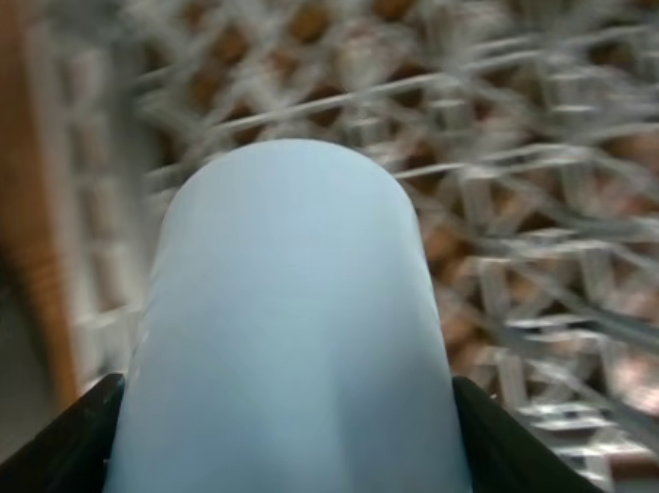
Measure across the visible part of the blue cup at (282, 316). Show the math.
Physical size ≈ 5.6 cm
Opposite edges: (143, 316), (437, 316)
Size in pixels = 437 − 143 = 294 px
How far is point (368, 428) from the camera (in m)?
0.068
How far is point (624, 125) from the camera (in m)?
0.258
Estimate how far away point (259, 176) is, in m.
0.094
